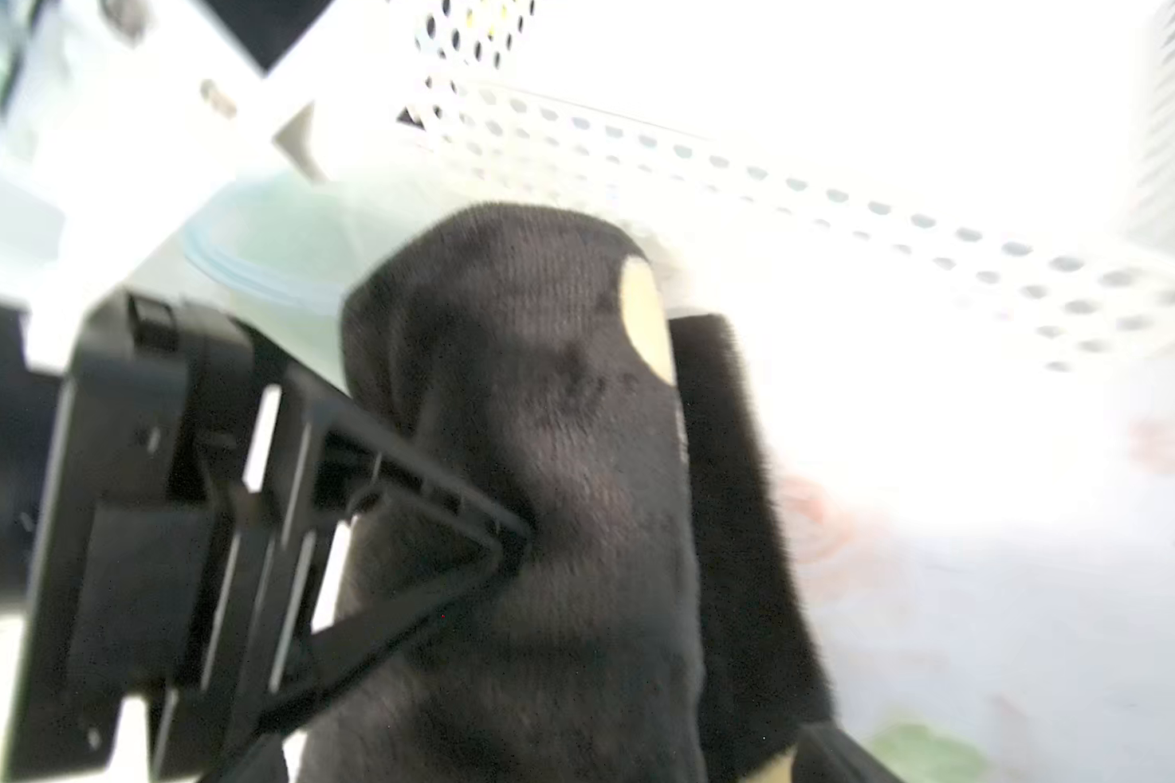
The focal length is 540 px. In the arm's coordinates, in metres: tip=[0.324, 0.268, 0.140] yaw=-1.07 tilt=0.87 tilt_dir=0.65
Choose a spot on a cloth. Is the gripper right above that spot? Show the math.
Cloth: pixel (539, 465)
Going straight down, the gripper lands at: (548, 731)
Gap right in the picture ≈ -0.002 m
Gap up in the picture ≈ 0.061 m
Picture right, in the arm's axes = (cos(yaw), sin(yaw)) = (cos(-1.07), sin(-1.07)) = (0.480, -0.877)
Picture up, in the arm's axes = (-sin(yaw), cos(yaw)) = (0.877, 0.480)
Move = gap right × picture right + gap up × picture up = -0.002 × (0.480, -0.877) + 0.061 × (0.877, 0.480) = (0.053, 0.031) m
New position = tip + move = (0.324, 0.268) + (0.053, 0.031) = (0.377, 0.299) m
Length of the move = √(0.053² + 0.031²) = 0.061 m
Lined up (within 0.02 m)? 0.061 ≥ 0.02, so no
